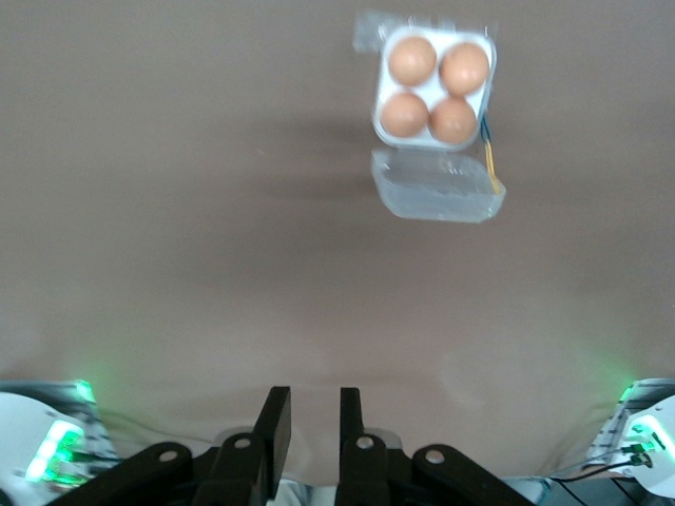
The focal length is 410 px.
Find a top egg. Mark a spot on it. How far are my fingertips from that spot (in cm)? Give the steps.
Where the fingertips would meet: at (315, 412), depth ≈ 16.4 cm
Top egg: at (413, 55), depth ≈ 35.2 cm
Forward = object depth - fingertip depth = 35.2 - 16.4 = 18.8 cm
Right of the fingertips ≈ 7.4 cm
Down from the fingertips ≈ -23.8 cm
Total distance = √(forward² + right² + down²) = √(18.8² + 7.4² + (-23.8)²) = 31.2 cm
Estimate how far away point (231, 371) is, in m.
0.568
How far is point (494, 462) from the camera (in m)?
0.726
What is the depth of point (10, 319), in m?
0.497
